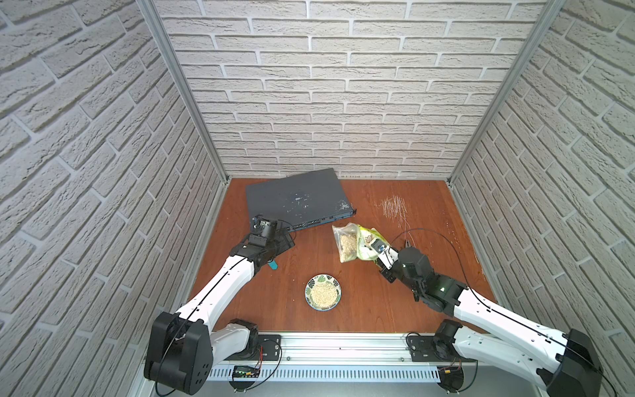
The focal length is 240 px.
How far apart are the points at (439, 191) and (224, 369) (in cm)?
112.7
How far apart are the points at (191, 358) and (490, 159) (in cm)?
116.0
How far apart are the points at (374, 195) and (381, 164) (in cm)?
16.9
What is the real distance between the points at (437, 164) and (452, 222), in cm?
31.1
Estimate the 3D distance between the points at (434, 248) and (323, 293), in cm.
49.7
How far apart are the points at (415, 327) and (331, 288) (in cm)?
30.6
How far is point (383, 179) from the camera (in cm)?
125.4
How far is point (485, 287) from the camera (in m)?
0.893
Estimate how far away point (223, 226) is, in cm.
104.8
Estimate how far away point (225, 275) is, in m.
0.521
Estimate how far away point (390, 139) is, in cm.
109.7
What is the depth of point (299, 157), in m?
1.175
